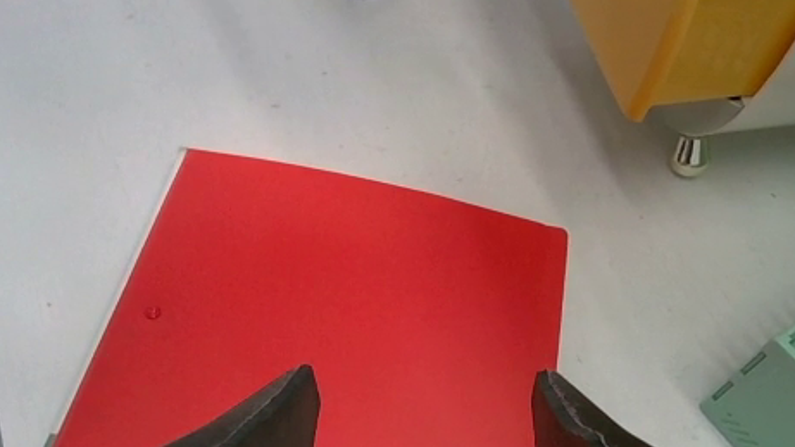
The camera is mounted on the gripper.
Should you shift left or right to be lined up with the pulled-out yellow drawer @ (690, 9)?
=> Right
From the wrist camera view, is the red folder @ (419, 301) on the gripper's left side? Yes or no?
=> Yes
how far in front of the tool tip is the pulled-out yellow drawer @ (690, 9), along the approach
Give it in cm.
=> About 20.4 cm
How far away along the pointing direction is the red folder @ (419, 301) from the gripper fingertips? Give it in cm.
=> About 16.9 cm
